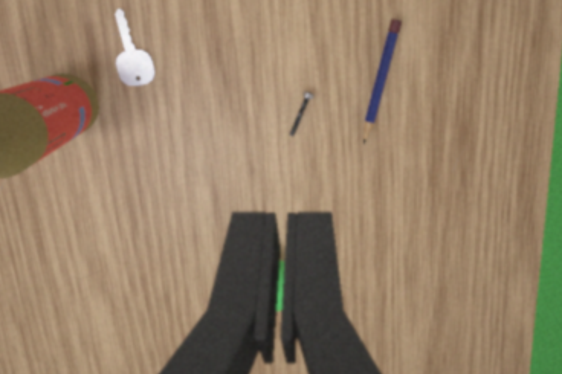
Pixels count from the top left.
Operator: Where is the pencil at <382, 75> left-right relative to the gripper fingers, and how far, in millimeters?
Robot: Looks like 59 millimeters right.
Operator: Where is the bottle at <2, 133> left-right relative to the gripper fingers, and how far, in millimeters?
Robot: Looks like 158 millimeters left.
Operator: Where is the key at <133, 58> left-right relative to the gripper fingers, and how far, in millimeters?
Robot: Looks like 130 millimeters left.
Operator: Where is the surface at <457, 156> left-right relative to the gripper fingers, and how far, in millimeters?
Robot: Looks like 129 millimeters right.
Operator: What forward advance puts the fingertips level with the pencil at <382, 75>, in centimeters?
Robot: Around 21.1 centimeters forward.
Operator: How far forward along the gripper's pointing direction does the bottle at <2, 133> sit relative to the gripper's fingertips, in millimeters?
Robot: Still 98 millimeters.
